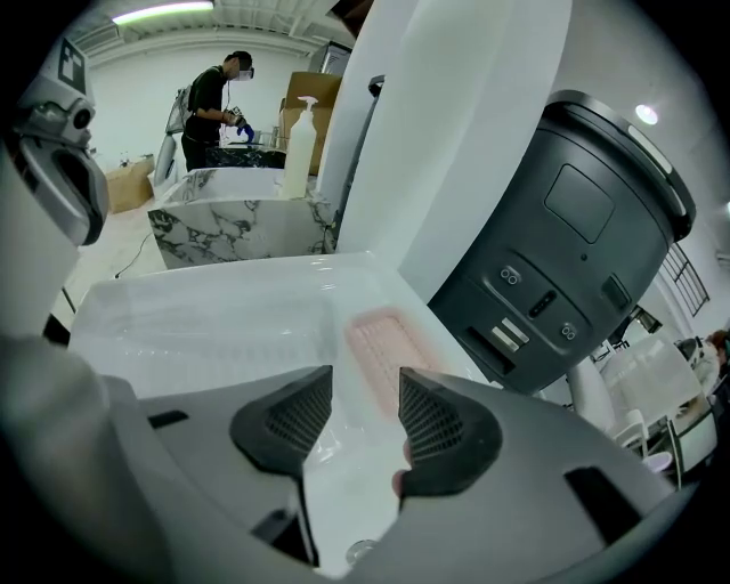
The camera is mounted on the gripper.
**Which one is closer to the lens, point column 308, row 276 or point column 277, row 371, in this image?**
The closer one is point column 277, row 371.

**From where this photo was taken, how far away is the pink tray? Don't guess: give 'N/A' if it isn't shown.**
Close to 199 millimeters.

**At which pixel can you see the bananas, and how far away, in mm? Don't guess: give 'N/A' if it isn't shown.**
N/A

